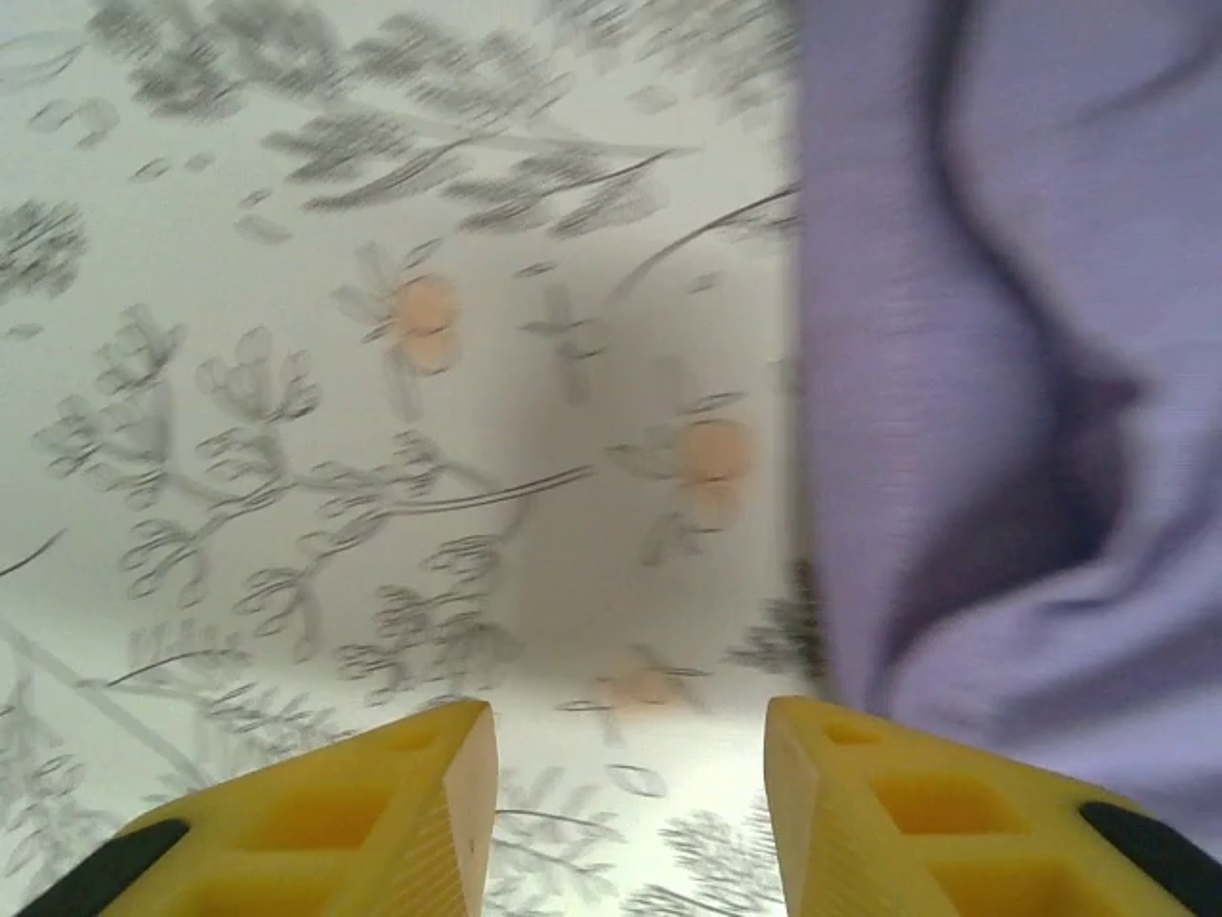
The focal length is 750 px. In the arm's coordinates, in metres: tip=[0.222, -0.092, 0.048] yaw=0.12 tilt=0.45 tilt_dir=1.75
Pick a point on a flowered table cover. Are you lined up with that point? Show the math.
Flowered table cover: pixel (396, 323)
Going straight down, the gripper lands at: (635, 651)
Error right in the image ≈ -0.043 m
Error up in the image ≈ 0.060 m
Image right, in the arm's axes = (cos(yaw), sin(yaw)) = (cos(0.12), sin(0.12)) = (0.993, 0.120)
Image up, in the arm's axes = (-sin(yaw), cos(yaw)) = (-0.120, 0.993)
Move = error right × image right + error up × image up = -0.043 × (0.993, 0.120) + 0.060 × (-0.120, 0.993) = (-0.050, 0.054) m
Goal = tip + move = (0.222, -0.092) + (-0.050, 0.054) = (0.172, -0.038) m
Length of the move = √((-0.050)² + 0.054²) = 0.074 m
Lined up (within 0.02 m)? 0.074 ≥ 0.02, so no
